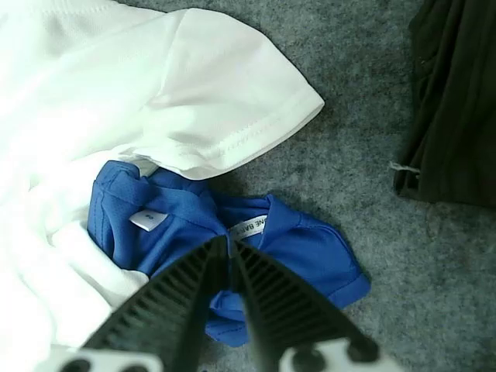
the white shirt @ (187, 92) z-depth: 21 centimeters
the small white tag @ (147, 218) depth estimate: 19 centimeters
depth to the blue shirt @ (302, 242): 22 centimeters
